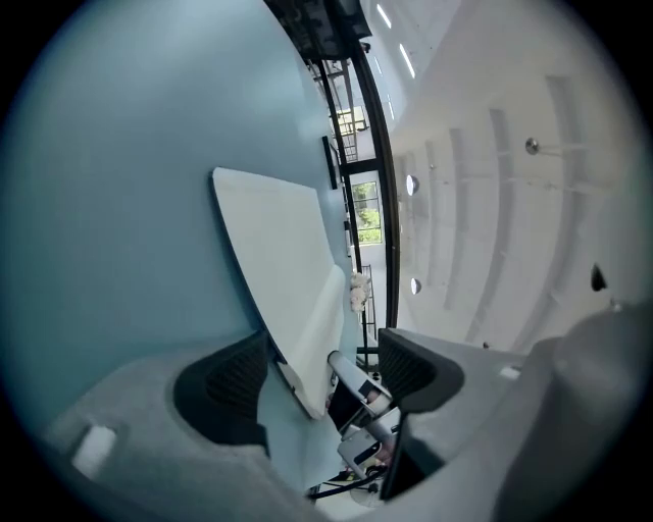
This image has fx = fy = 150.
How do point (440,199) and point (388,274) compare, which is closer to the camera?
point (388,274)
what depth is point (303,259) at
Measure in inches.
7
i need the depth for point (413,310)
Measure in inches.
192
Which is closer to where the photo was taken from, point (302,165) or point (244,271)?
point (244,271)
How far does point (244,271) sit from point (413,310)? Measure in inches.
238
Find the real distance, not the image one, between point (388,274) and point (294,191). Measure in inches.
33
